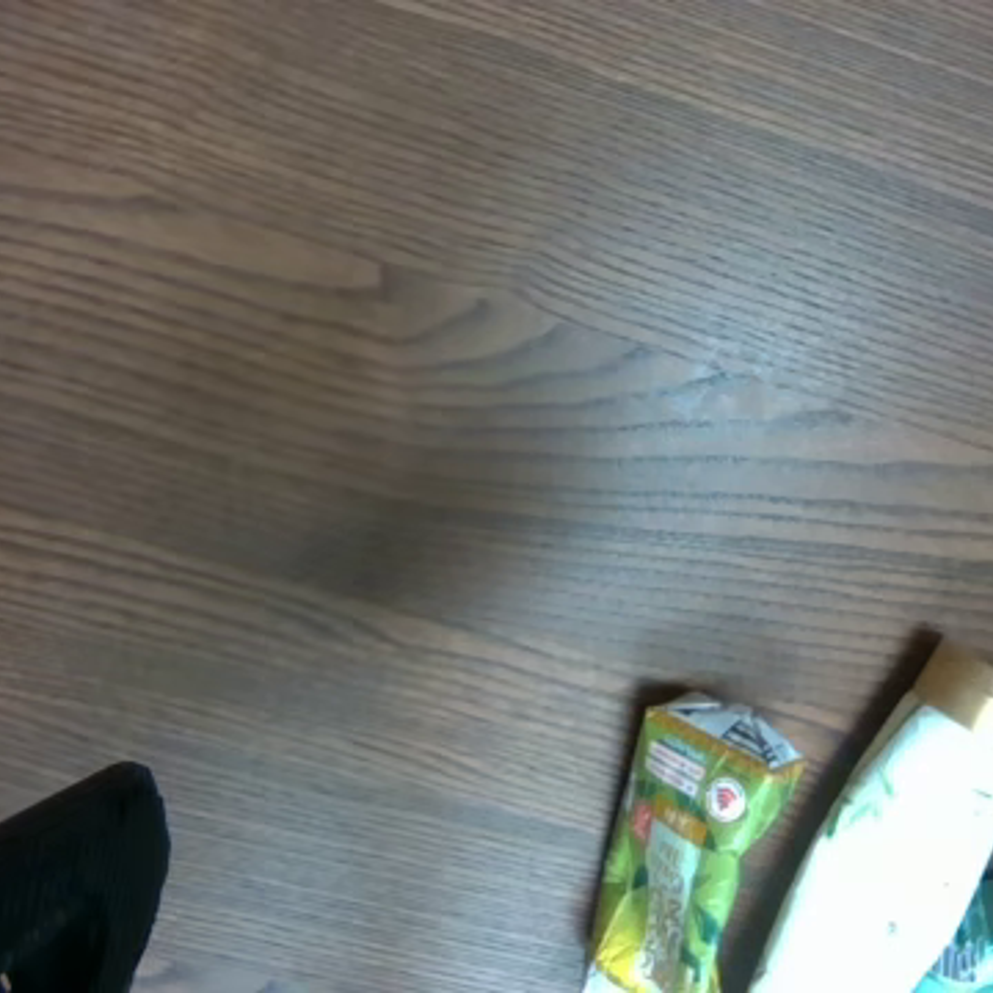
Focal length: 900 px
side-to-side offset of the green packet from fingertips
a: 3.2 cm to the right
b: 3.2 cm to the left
a: 3.2 cm to the right
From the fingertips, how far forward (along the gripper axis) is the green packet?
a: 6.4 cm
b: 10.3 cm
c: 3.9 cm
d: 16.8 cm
d: 16.8 cm
